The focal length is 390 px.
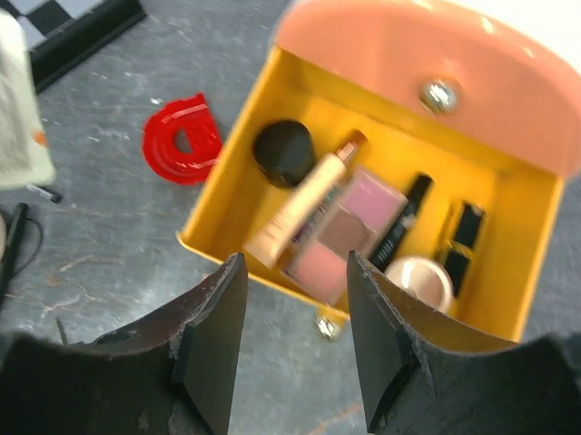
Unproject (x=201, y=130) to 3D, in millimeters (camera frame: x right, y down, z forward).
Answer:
(-92, -91, 413)

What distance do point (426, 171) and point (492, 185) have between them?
0.059 metres

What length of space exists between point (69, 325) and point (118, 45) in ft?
1.015

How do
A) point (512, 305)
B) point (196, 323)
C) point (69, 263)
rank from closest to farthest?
1. point (196, 323)
2. point (512, 305)
3. point (69, 263)

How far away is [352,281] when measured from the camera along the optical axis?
0.129m

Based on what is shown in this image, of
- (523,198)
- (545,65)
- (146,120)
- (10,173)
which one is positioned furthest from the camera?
(146,120)

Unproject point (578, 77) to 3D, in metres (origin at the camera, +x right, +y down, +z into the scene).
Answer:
(0.144, -0.070, 0.191)

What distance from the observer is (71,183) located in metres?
0.413

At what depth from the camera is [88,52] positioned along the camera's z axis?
1.441ft

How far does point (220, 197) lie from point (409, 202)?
0.145 m

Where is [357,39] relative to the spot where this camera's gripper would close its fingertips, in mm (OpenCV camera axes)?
(36, -121, 76)

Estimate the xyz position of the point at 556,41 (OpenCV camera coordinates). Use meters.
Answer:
(0.131, -0.086, 0.187)

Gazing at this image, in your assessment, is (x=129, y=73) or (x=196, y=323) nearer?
(x=196, y=323)

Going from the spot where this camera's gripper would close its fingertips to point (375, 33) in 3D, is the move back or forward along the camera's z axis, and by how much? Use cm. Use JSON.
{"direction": "forward", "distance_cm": 6.7}

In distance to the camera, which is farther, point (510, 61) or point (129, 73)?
point (129, 73)

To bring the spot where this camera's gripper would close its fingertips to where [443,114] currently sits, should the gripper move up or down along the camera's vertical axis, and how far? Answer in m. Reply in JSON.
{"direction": "up", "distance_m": 0.083}

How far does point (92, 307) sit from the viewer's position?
1.268ft

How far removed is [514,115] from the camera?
22.3cm

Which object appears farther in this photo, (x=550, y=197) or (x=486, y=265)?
(x=486, y=265)

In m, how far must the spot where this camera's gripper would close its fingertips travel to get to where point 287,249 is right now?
0.154

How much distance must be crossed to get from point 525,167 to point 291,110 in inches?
7.58

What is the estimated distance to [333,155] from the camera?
0.983ft

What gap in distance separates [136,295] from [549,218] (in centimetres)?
36.0

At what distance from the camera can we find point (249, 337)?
0.388 meters

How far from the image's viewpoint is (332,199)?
11.92 inches

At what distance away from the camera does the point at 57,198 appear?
404 mm

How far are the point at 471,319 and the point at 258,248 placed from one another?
16.3 cm
